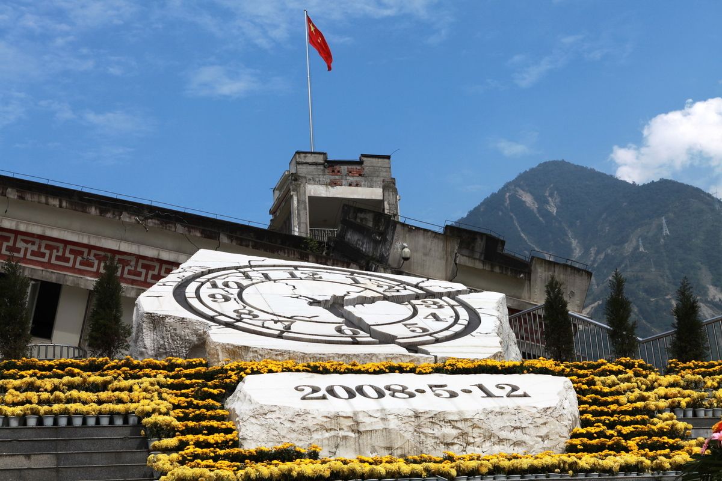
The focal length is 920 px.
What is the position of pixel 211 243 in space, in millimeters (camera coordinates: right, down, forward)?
(-3262, 72, 19984)

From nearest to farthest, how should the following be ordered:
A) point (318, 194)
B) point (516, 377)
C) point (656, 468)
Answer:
point (656, 468) → point (516, 377) → point (318, 194)

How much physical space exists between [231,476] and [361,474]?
3.80 feet

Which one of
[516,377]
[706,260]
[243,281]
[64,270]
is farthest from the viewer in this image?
[706,260]

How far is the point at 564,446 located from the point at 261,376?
325cm

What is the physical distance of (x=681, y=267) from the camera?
7056cm

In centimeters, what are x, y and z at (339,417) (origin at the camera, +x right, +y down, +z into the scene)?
(-21, 175, 902)

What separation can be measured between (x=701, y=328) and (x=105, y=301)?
972 centimetres

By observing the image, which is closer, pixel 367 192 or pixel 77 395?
pixel 77 395

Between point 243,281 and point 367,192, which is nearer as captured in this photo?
point 243,281

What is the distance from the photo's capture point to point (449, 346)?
12523 millimetres

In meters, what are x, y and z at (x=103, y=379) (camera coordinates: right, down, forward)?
(-2.87, 1.54, 10.19)

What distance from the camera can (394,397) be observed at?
31.3 ft

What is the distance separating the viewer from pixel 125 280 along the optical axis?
1873 centimetres

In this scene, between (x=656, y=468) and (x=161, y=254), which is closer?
(x=656, y=468)

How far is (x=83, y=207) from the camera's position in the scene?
1917cm

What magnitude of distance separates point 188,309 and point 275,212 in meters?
20.8

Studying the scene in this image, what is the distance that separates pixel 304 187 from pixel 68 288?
503 inches

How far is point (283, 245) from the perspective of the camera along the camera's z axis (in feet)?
67.5

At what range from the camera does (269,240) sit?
21.0 meters

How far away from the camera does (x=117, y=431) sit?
29.8 feet

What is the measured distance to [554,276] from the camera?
2200 cm

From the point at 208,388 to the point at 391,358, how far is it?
2758 millimetres
